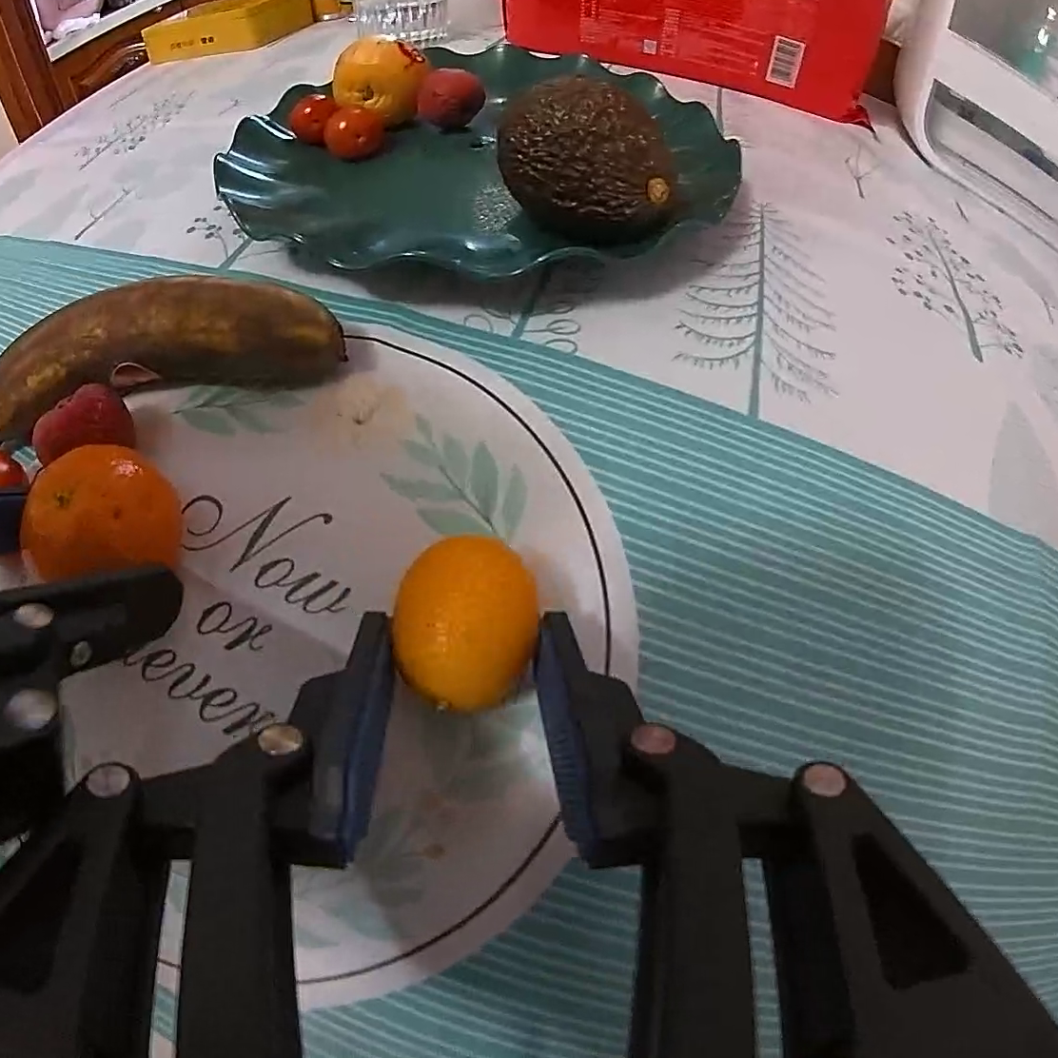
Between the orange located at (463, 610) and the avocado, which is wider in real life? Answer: the avocado
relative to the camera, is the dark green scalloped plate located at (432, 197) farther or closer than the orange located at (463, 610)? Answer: farther
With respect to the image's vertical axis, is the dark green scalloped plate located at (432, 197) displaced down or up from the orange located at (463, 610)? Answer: up
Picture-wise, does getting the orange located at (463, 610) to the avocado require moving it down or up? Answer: up
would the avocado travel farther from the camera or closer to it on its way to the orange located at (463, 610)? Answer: closer
